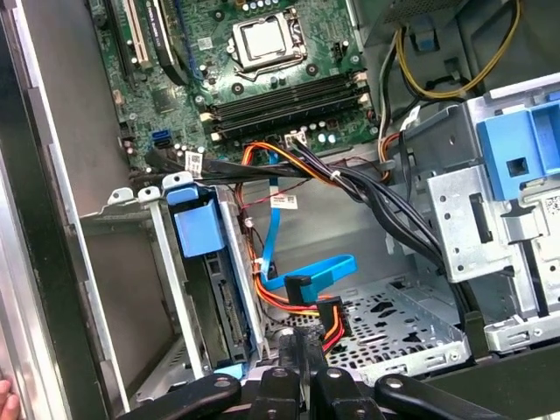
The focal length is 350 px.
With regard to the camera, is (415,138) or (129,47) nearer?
(415,138)

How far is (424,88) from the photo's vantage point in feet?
1.135

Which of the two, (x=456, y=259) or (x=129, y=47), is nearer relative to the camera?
(x=456, y=259)

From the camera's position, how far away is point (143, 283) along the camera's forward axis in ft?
1.000

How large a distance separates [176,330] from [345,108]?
27.5 centimetres

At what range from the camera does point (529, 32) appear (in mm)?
261

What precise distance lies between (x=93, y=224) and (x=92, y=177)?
43 mm

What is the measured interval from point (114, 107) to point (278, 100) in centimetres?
16.0

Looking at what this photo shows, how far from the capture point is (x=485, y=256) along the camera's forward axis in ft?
0.632

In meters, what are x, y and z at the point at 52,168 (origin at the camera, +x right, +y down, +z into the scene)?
(-0.121, -0.025, 0.184)

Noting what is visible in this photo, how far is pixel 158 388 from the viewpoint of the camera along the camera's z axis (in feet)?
0.682

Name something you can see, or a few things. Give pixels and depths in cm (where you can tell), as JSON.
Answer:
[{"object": "blue data cable", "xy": [315, 270]}, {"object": "power connector", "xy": [330, 317], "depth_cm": 20.4}, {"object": "disk", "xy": [213, 279], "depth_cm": 20.1}]

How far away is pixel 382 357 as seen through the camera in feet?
0.702

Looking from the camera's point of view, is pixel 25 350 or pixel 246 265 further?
pixel 25 350

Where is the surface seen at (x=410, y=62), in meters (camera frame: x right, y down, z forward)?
(0.133, -0.154, 0.347)

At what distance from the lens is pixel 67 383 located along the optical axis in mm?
179

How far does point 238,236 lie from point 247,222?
0.049m

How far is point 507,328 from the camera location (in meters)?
0.187
